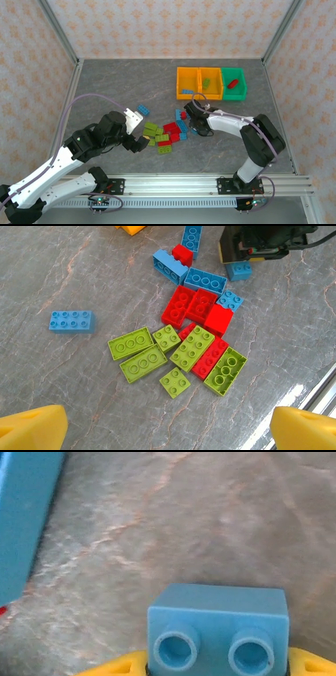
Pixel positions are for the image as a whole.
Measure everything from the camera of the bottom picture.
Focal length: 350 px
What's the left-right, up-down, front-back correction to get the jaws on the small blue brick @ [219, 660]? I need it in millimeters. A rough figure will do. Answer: Shift 1 millimeter to the left, 14 millimeters up and 11 millimeters back.
